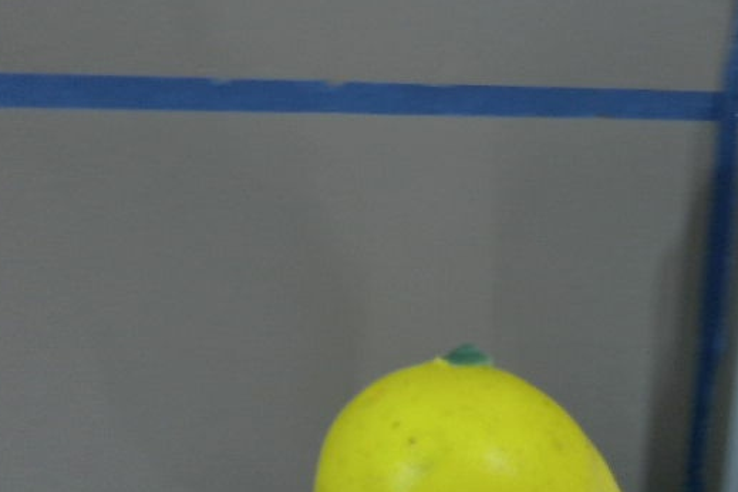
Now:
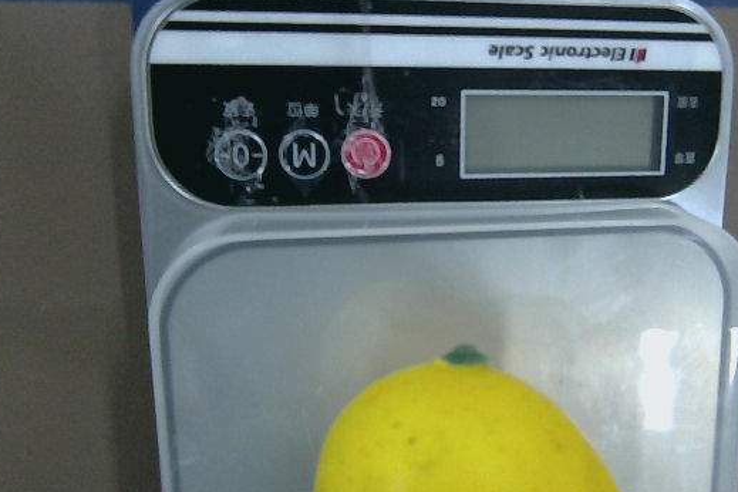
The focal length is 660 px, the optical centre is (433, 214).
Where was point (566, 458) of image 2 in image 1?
moved
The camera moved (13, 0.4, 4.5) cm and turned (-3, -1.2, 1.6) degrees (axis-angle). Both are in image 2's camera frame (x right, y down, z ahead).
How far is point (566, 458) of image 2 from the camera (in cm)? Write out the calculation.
Same point in image 1: it moved, so can't triangulate
Depth by eye ~ 14.8 cm
